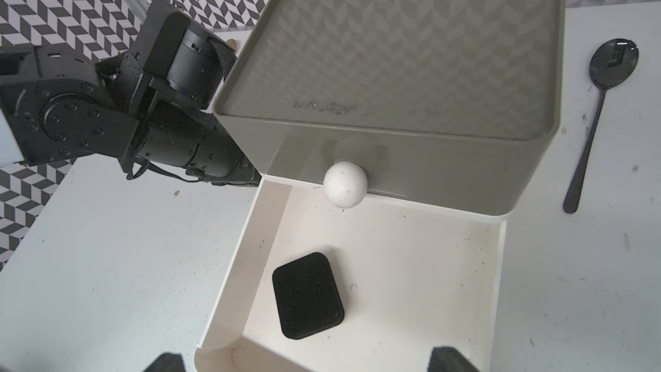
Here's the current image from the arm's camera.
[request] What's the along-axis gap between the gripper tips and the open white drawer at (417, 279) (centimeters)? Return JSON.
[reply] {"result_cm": 13.5}
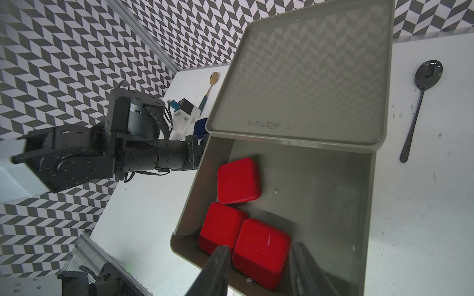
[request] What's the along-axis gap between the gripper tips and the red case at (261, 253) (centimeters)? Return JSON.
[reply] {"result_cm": 5.7}
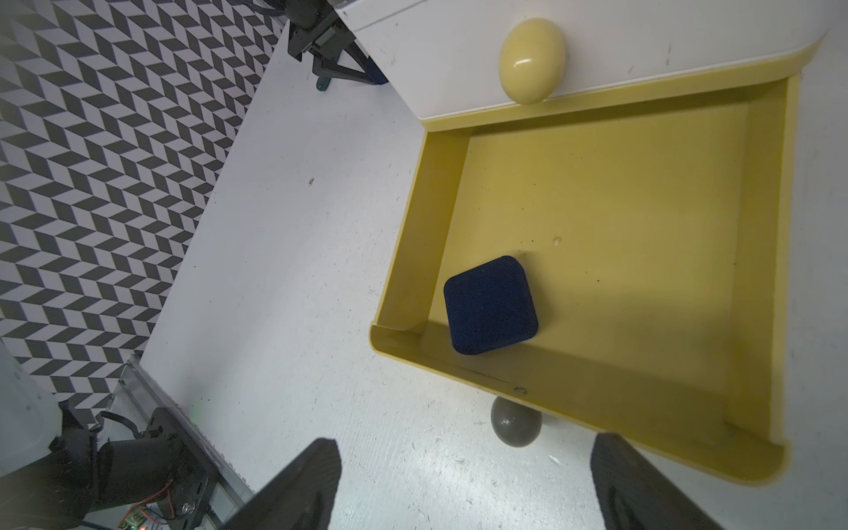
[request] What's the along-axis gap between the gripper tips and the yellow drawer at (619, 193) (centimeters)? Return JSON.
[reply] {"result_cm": 13.6}
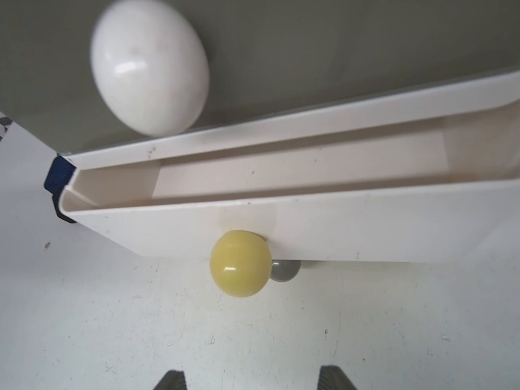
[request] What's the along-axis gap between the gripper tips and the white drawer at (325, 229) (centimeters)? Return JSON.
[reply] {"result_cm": 3.4}
